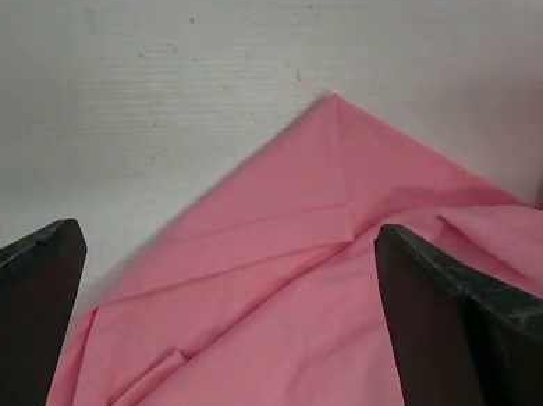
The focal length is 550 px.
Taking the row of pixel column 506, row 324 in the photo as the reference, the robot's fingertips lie above it.
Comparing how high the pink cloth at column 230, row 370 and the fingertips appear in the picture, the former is lower.
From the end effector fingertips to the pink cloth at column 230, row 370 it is 18.4 centimeters.
